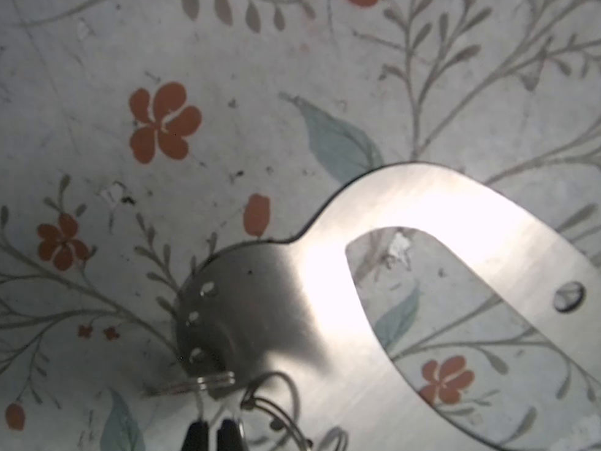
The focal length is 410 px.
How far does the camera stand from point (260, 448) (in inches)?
4.65

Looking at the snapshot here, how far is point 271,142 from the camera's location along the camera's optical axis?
93 millimetres

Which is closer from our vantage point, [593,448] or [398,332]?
[398,332]

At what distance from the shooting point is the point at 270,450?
11.9cm

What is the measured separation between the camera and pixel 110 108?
83mm

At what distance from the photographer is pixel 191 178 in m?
0.091

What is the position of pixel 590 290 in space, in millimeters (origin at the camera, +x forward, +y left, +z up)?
(122, -70, -15)

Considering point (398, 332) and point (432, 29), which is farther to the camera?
point (398, 332)

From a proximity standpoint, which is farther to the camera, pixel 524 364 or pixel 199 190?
pixel 524 364

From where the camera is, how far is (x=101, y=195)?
88mm

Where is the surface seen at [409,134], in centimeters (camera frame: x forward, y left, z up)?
(9.9, -2.3, 1.9)

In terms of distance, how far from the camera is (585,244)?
0.117 meters

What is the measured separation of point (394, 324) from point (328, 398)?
2.6 cm

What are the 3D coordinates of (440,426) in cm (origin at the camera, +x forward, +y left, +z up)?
(12.7, -3.6, -5.2)

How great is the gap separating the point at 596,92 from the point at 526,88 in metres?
0.016

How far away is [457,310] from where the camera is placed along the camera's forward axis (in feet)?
0.381

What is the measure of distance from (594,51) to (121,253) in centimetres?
11.2

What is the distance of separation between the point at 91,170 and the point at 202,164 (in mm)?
26

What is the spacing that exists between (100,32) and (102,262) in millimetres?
49

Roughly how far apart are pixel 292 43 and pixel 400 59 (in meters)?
0.023

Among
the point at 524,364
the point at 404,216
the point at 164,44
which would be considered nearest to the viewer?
the point at 164,44

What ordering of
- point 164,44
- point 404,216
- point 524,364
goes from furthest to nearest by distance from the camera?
point 524,364 → point 404,216 → point 164,44

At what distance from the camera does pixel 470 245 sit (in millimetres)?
111
